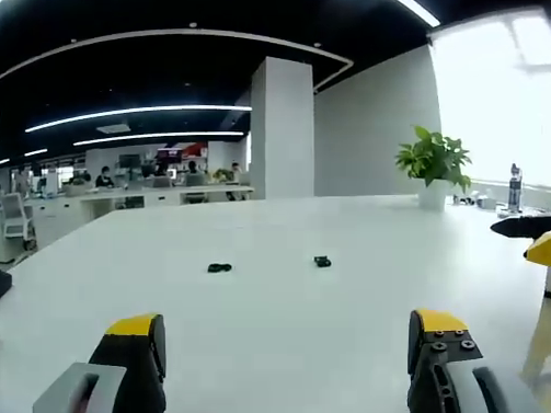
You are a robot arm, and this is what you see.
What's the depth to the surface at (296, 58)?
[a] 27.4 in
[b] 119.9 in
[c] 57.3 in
b

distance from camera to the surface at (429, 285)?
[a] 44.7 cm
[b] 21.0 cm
b

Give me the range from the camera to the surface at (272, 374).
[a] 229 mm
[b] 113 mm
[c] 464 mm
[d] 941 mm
b

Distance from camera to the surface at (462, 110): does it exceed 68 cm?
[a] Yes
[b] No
a

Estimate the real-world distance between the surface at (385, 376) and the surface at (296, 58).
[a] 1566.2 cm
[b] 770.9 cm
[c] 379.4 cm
c

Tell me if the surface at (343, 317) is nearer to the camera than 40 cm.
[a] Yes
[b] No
a

